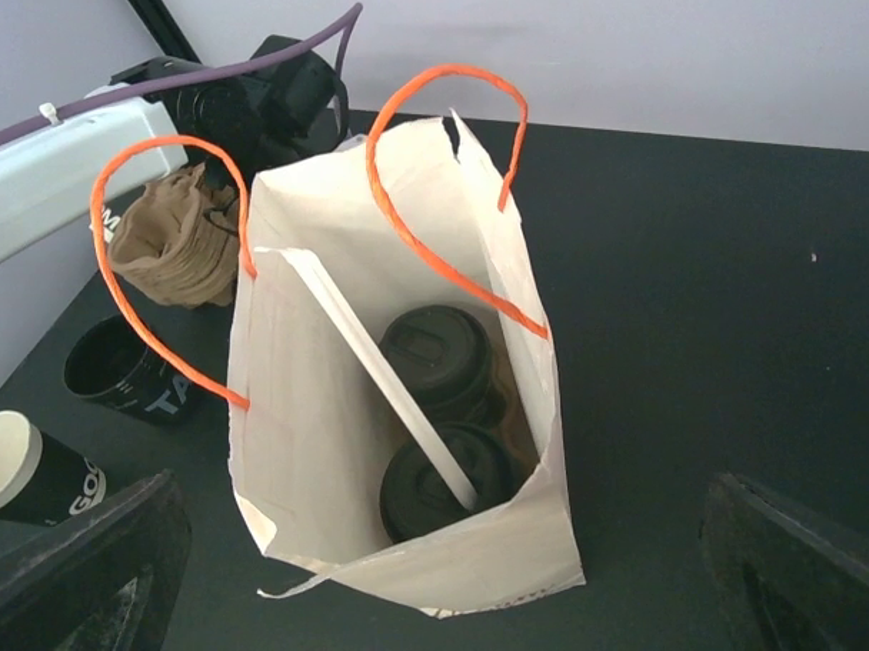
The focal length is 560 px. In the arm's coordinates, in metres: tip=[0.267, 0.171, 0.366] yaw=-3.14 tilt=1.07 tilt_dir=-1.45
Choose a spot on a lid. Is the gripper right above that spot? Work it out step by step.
Lid: pixel (436, 344)
Where the gripper would land: (556, 647)
Gap right in the image ≈ -0.059 m
Gap up in the image ≈ 0.182 m
Image right, in the arm's axes = (cos(yaw), sin(yaw)) = (cos(-3.14), sin(-3.14)) = (-1.000, -0.002)
Image up, in the arm's axes = (-sin(yaw), cos(yaw)) = (0.002, -1.000)
Move = gap right × image right + gap up × image up = -0.059 × (-1.000, -0.002) + 0.182 × (0.002, -1.000) = (0.059, -0.182) m
Target = tip + move = (0.267, 0.171) + (0.059, -0.182) = (0.326, -0.011) m
Length of the move = √(0.059² + (-0.182)²) = 0.191 m
Lined up (within 0.02 m)? 0.191 ≥ 0.02, so no
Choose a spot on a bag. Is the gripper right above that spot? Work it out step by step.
Bag: pixel (335, 307)
Where the gripper would land: (556, 647)
Gap right in the image ≈ -0.085 m
Gap up in the image ≈ 0.139 m
Image right, in the arm's axes = (cos(yaw), sin(yaw)) = (cos(-3.14), sin(-3.14)) = (-1.000, -0.002)
Image up, in the arm's axes = (-sin(yaw), cos(yaw)) = (0.002, -1.000)
Move = gap right × image right + gap up × image up = -0.085 × (-1.000, -0.002) + 0.139 × (0.002, -1.000) = (0.085, -0.139) m
Target = tip + move = (0.267, 0.171) + (0.085, -0.139) = (0.352, 0.032) m
Length of the move = √(0.085² + (-0.139)²) = 0.163 m
Lined up (within 0.02 m)? 0.163 ≥ 0.02, so no
